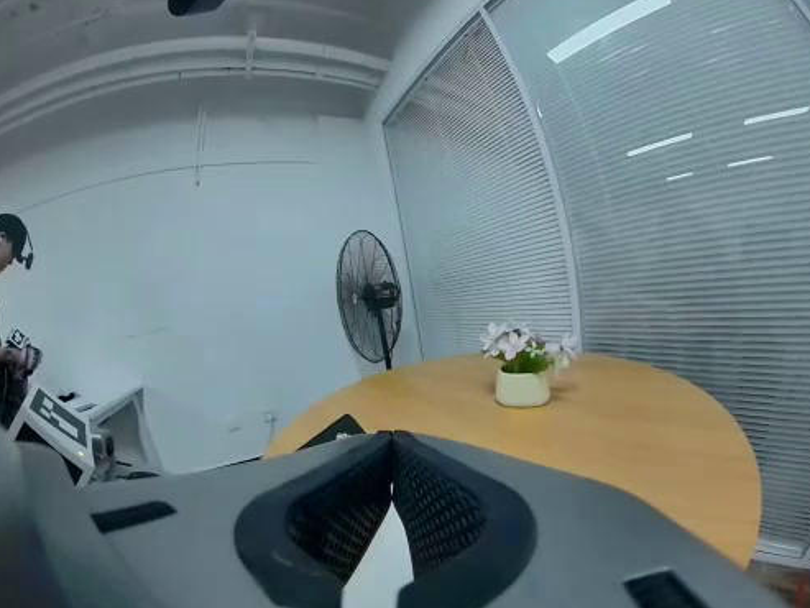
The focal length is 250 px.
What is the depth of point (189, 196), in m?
1.317
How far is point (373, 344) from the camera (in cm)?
150.2
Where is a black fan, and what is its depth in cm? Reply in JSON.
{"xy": [367, 281], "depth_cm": 145.8}
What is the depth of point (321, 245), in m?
1.671
